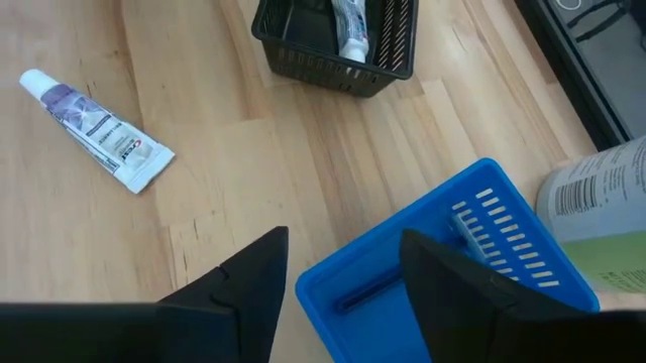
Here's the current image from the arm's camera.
> How far should the fingers shift up or down, in the wrist frame, to be in line with the basket @ (295, 25) in cm?
That's 8.4 cm up, gripper frame.
> Which way is the basket @ (295, 25) from the gripper, left or right?
Left, that's it.
> How far ahead, along the approach direction, is the basket @ (295, 25) from the gripper fingers in cm?
About 21.8 cm.
